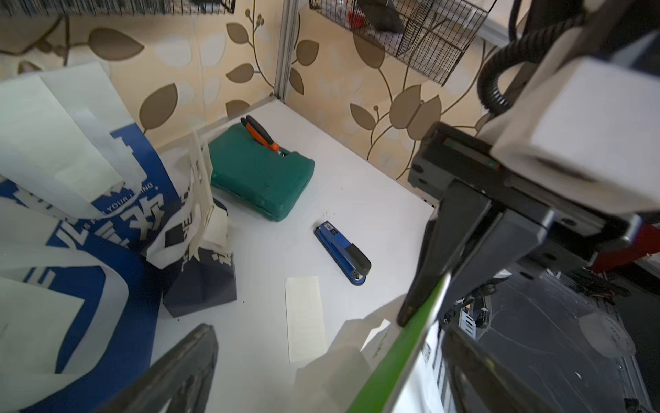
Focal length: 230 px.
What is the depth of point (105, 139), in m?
0.319
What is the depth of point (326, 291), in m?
0.481
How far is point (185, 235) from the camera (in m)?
0.296
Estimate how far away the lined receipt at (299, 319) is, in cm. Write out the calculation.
True size ≈ 6.8 cm
Edges: (287, 320), (322, 318)
Size in the image = √((322 - 287)² + (320 - 318)²) = 35 px
Depth = focal length · true size / size in the image = 230 · 6.8 / 35 = 44.7 cm
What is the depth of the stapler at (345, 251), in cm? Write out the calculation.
True size ≈ 14.7 cm
Edges: (323, 222), (365, 278)
Size in the image = √((365 - 323)² + (278 - 222)²) = 70 px
Depth = focal length · true size / size in the image = 230 · 14.7 / 70 = 48.3 cm
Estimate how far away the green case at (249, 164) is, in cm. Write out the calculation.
True size ≈ 24.2 cm
Edges: (211, 141), (299, 195)
Size in the image = √((299 - 211)² + (195 - 141)²) = 103 px
Depth = focal length · true size / size in the image = 230 · 24.2 / 103 = 54.0 cm
